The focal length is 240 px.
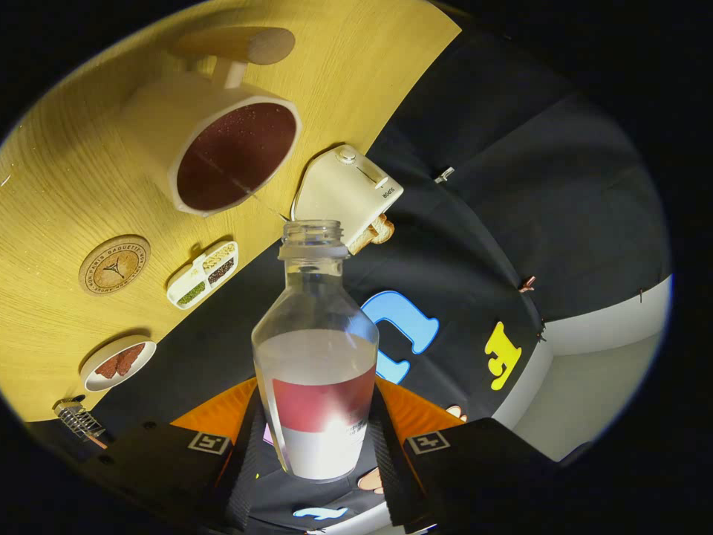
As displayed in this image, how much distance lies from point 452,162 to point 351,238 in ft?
2.56

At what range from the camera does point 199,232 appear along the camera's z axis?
0.28 meters

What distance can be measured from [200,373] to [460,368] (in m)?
0.95

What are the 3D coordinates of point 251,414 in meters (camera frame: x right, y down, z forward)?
(-0.045, 0.077, 0.084)

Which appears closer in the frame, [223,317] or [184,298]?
[184,298]

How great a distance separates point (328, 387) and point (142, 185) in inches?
8.93

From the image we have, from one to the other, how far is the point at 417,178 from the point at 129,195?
44.98 inches

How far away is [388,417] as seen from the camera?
9.0cm

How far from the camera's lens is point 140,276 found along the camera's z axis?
20.5 cm

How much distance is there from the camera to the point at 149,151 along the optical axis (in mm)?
66

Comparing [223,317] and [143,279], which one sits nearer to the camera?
[143,279]

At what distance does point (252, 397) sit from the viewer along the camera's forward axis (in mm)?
99

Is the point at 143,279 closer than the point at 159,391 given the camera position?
Yes

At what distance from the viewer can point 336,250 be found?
0.10 metres

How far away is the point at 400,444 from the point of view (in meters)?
0.07

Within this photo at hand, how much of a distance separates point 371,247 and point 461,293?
1.518ft

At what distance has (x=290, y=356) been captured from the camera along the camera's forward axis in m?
0.09

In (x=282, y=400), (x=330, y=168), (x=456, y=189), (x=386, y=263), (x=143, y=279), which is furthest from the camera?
(x=456, y=189)

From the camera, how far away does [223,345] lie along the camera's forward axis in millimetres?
570

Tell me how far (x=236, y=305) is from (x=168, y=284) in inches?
14.83

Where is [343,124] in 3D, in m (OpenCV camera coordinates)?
(-0.014, -0.327, 0.406)

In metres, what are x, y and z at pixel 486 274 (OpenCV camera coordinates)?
(0.650, 0.033, 1.087)

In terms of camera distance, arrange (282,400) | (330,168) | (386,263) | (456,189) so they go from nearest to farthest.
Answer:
1. (282,400)
2. (330,168)
3. (386,263)
4. (456,189)
